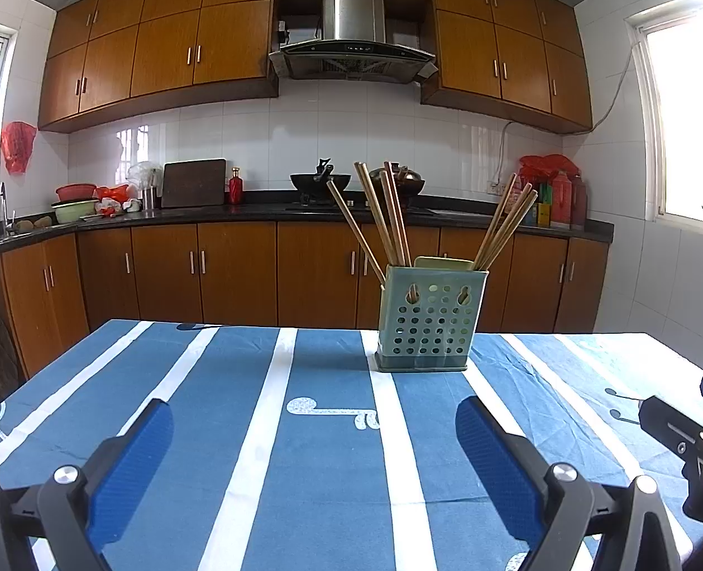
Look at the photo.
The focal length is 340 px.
Tell me the distance from the viewpoint to point (469, 82). [feet]
=> 5.2 feet.
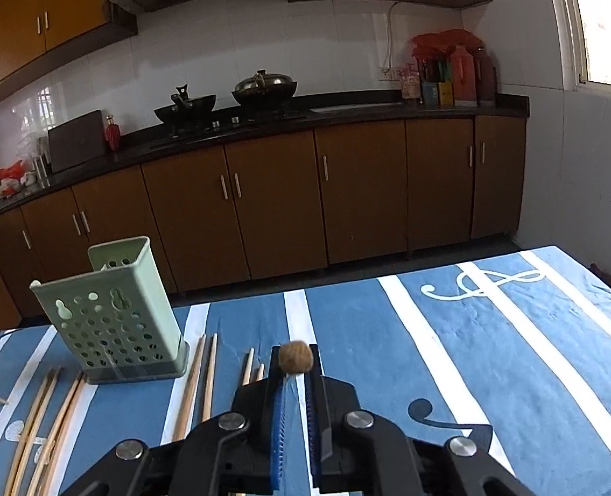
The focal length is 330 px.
Tell me the distance from the viewpoint to point (170, 360). [feet]
=> 1.0 feet.
